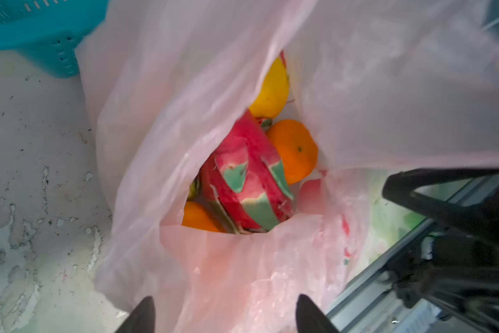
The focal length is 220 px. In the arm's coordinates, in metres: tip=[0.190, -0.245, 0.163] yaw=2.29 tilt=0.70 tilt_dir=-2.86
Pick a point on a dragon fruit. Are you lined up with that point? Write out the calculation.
Dragon fruit: pixel (248, 183)
Where the gripper would land if lowered vertically: (172, 252)
Error right in the picture ≈ 0.052 m
Error up in the picture ≈ 0.062 m
Picture right, in the arm's axes = (cos(yaw), sin(yaw)) = (cos(2.29), sin(2.29)) = (-0.659, 0.752)
Picture up, in the arm's axes = (-sin(yaw), cos(yaw)) = (-0.752, -0.659)
Move = error right × picture right + error up × picture up = 0.052 × (-0.659, 0.752) + 0.062 × (-0.752, -0.659) = (-0.081, -0.002) m
Goal = tip + move = (0.190, -0.245) + (-0.081, -0.002) = (0.109, -0.247) m
Length of the move = √((-0.081)² + (-0.002)²) = 0.081 m
Lined up (within 0.02 m)? 0.081 ≥ 0.02, so no
